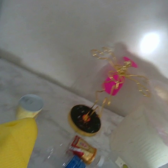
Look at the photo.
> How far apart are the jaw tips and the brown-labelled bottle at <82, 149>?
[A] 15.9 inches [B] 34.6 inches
A
